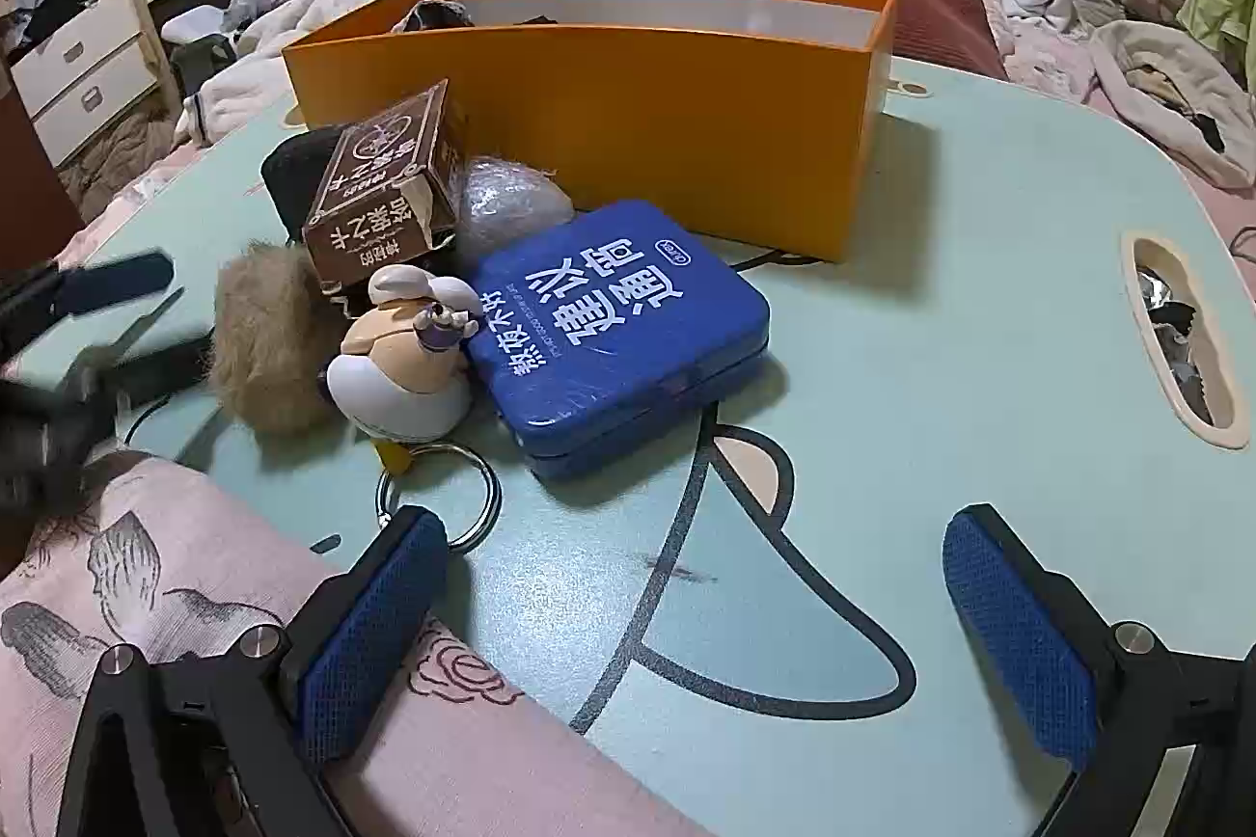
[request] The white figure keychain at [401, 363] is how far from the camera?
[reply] It's 11.7 centimeters away.
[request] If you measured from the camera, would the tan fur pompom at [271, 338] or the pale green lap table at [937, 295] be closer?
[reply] It's the tan fur pompom.
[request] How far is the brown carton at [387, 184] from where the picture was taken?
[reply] 12.9 centimeters.
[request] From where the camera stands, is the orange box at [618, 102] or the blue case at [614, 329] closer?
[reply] That would be the blue case.
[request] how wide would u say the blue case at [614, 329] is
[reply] roughly 6.2 centimeters
